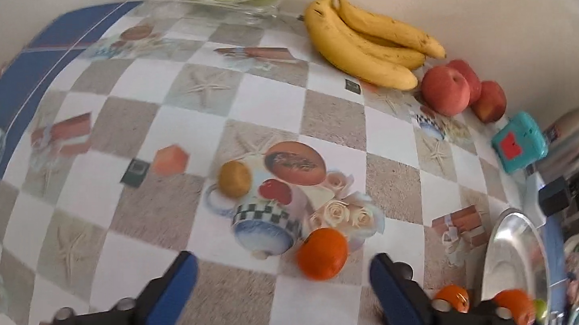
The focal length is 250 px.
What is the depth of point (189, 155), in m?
0.192
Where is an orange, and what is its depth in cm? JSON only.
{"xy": [322, 254], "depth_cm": 14.7}
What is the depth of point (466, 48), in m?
0.302
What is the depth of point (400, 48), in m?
0.282
